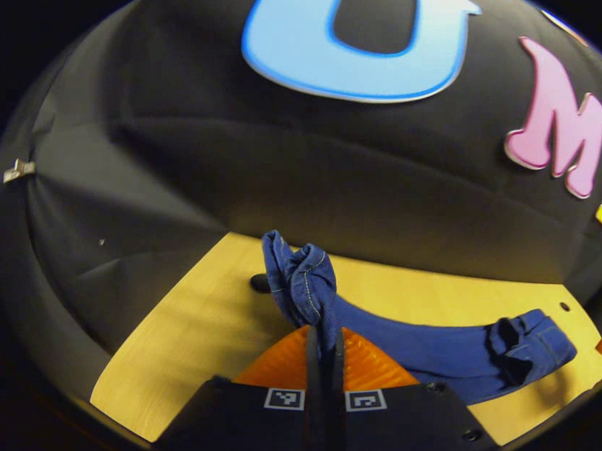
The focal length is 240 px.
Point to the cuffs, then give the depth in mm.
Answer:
(301, 283), 162 mm

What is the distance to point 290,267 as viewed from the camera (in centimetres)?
17.3

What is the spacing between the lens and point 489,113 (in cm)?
18.1

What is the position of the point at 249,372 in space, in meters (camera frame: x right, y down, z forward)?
(-0.026, 0.075, 0.083)

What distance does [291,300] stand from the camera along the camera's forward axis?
6.14 inches

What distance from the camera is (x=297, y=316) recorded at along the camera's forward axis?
0.488 feet

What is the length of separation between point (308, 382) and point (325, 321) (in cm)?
6.6

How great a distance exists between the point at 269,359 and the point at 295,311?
0.188ft

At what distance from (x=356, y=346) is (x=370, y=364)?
0.021 meters

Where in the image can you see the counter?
[193, 329]

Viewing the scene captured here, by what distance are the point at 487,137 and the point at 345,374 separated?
0.323 m

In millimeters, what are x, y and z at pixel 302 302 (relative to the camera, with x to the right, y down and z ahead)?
(0, 61, 152)

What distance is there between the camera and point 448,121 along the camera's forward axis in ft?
0.669

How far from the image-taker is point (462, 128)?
205mm

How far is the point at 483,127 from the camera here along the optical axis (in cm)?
19.5

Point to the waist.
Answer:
[535, 345]

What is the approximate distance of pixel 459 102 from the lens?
0.185 meters

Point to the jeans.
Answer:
(445, 356)
